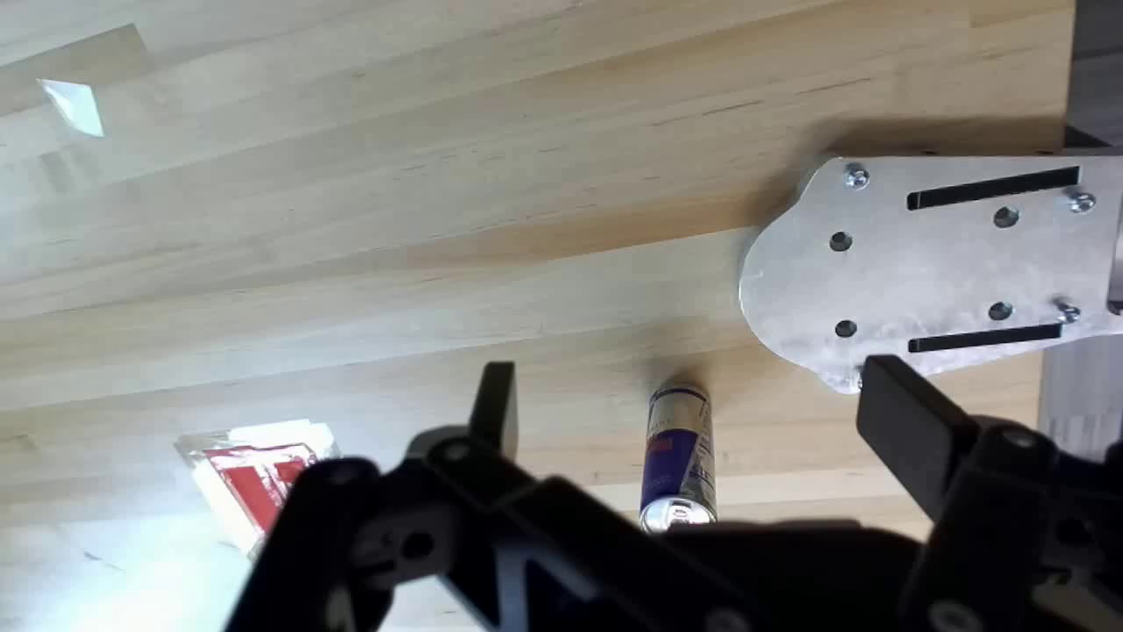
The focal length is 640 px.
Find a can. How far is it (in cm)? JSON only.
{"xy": [680, 494], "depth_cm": 42.6}
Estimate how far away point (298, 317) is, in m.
0.573
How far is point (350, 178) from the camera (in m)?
0.498
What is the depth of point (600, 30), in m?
0.417
